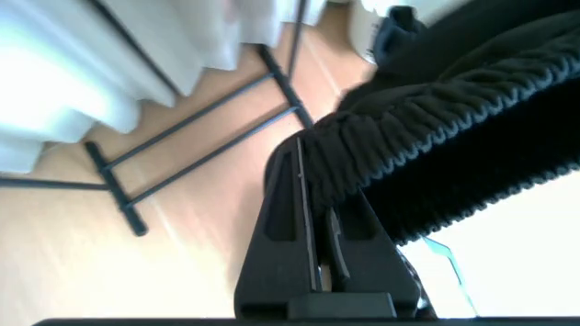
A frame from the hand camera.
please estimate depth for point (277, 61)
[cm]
Approximately 123.8 cm

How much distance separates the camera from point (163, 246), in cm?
Approximately 112.1 cm

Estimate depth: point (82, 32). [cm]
Approximately 66.5 cm

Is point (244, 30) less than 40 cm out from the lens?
No

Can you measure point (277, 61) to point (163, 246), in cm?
Approximately 85.5 cm

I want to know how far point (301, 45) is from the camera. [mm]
Approximately 1259 mm

